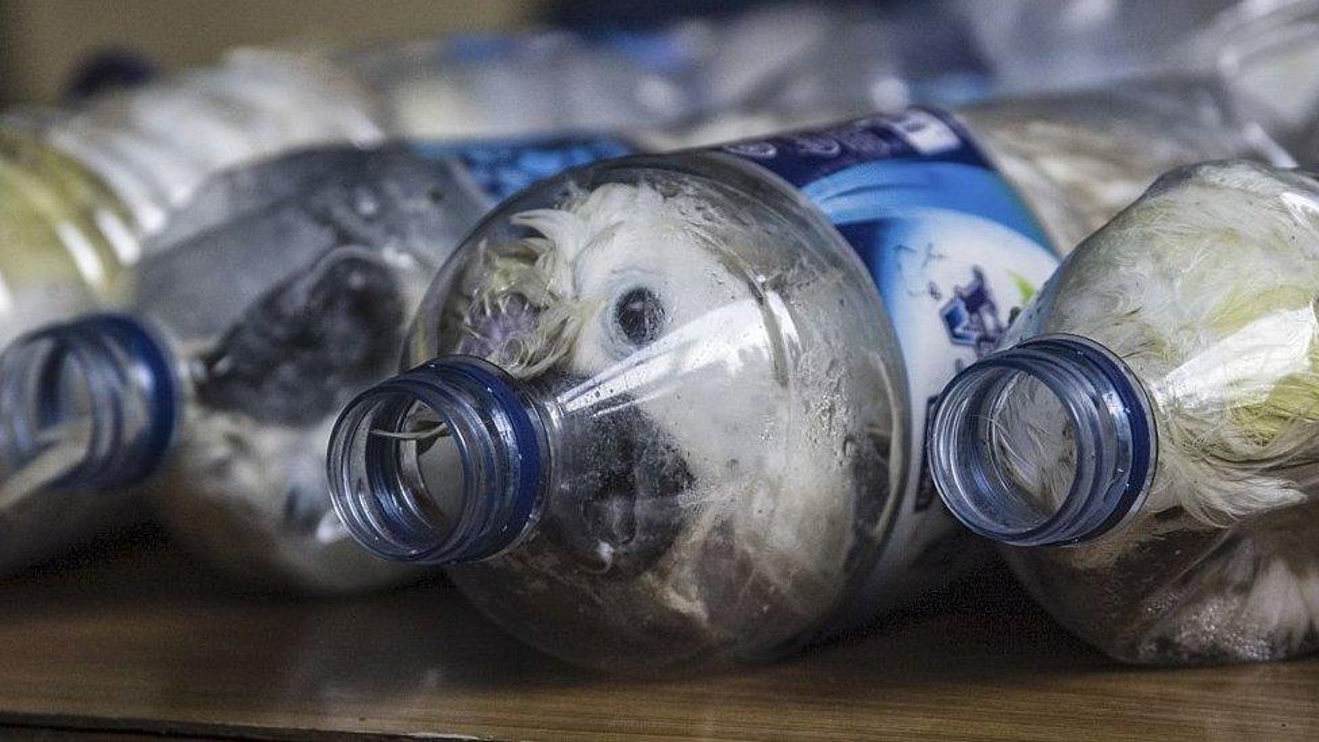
<question>Along the viewing direction, how far away is the bottle neck at x=1045, y=441, in cm?</question>
<answer>The depth is 35.7 centimetres.</answer>
<question>What's the camera depth reading for the bottle label at x=922, y=283, in cm?</question>
<answer>Maybe 39.9 centimetres.</answer>
<question>Work out how far the bottle neck at x=1045, y=441 is from the bottle label at x=922, y=283. (in cm)</question>
<answer>roughly 5.1 centimetres</answer>
<question>Would you say the spot at x=1230, y=199 is behind the spot at x=308, y=596, depth-wise, from the camera's view? (Y/N)</question>
<answer>N.</answer>
<question>Give the depth of the spot at x=249, y=239 relative to the camera. (in cm)</question>
<answer>The camera is 46.6 centimetres from the spot at x=249, y=239.</answer>
<question>Between the spot at x=249, y=239 and the spot at x=1230, y=199, how far is it, in cm?</question>
<answer>Estimated: 18.9 centimetres.</answer>
